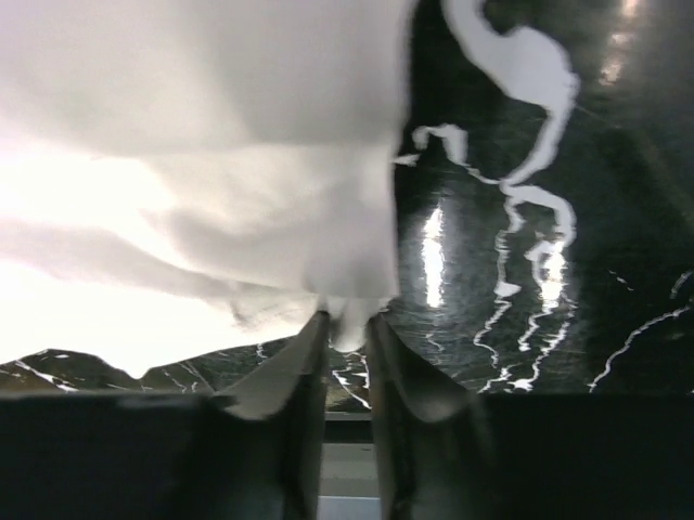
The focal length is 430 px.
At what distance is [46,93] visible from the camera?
0.291ft

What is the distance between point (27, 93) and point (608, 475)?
0.383ft

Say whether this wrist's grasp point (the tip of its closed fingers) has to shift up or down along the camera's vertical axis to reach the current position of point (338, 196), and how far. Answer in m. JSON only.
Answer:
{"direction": "up", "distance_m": 0.036}

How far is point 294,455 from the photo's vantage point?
7.6 centimetres

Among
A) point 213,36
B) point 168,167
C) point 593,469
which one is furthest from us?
point 168,167

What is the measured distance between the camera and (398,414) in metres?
0.071

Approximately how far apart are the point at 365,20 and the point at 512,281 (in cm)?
8.7

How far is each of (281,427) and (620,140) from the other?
0.090m

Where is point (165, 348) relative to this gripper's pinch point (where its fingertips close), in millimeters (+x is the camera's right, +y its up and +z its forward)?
(-71, -13, 15)

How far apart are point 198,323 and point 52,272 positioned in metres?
0.049

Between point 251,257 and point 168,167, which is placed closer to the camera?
point 168,167

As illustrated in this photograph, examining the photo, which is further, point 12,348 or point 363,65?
point 12,348

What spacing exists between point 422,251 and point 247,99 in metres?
0.062

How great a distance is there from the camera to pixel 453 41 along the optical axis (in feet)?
0.257

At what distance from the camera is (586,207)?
0.106 meters

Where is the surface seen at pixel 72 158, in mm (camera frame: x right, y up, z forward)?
(-68, 26, 102)

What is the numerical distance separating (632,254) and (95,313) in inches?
6.86

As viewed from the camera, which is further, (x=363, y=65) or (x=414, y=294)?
(x=414, y=294)

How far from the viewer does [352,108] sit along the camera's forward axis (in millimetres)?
88

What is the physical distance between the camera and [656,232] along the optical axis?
111 mm

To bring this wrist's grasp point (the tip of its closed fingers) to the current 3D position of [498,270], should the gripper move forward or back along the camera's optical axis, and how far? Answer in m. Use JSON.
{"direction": "back", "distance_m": 0.023}

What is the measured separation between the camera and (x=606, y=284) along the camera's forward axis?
12.8 centimetres

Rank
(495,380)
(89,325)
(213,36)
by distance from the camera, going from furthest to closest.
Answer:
(495,380) > (89,325) > (213,36)

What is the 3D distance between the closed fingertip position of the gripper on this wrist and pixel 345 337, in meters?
0.008

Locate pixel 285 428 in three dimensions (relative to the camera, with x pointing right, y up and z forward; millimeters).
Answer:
(-10, -25, 65)

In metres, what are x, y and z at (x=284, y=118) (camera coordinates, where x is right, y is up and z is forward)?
(-0.014, 0.031, 0.090)

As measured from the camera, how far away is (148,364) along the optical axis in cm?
17.4
